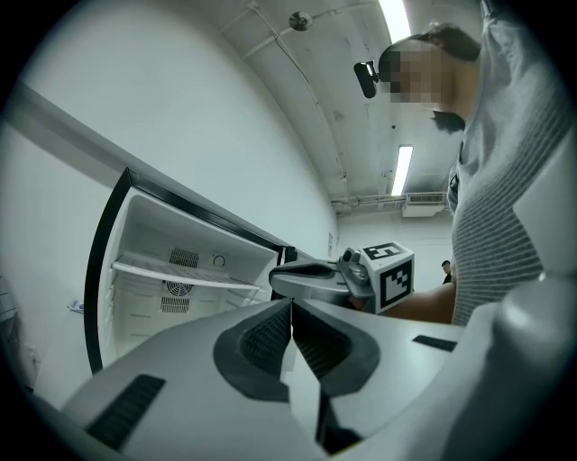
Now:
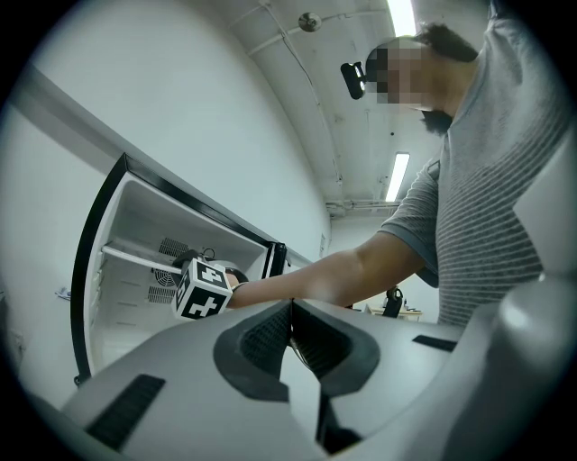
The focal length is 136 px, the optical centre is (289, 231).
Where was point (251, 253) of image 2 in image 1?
[262, 258]
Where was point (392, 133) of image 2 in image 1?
[393, 126]
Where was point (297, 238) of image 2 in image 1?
[304, 238]
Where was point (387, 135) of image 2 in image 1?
[388, 128]
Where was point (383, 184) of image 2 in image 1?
[388, 178]
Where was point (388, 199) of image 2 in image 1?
[394, 193]
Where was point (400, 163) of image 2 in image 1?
[404, 156]
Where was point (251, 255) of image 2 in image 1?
[261, 260]
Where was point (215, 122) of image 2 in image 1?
[215, 129]
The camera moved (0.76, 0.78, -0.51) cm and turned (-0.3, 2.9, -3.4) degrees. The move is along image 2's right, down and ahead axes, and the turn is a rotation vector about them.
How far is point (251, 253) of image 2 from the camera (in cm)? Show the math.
Same point in image 1: (262, 258)
Lens distortion: small
Corrected for the turn = (262, 258) rotated by (0.3, -2.9, 3.4) degrees = (253, 256)
Shift in y = 256 - 253 = 3 px, too small to triangulate
Depth ≈ 42.0 cm
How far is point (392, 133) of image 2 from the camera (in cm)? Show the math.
Same point in image 1: (393, 126)
Lens distortion: too large to triangulate
Depth ≈ 161.5 cm
